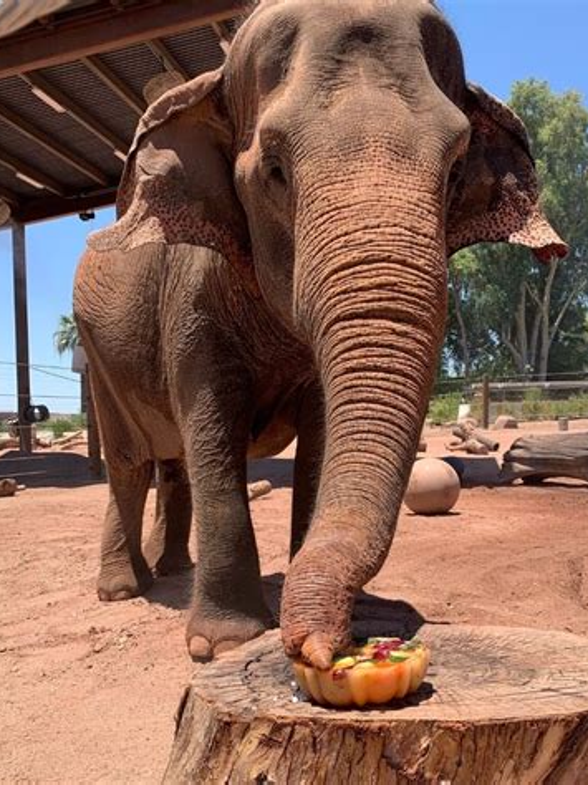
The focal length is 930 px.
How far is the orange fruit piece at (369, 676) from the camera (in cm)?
194.9
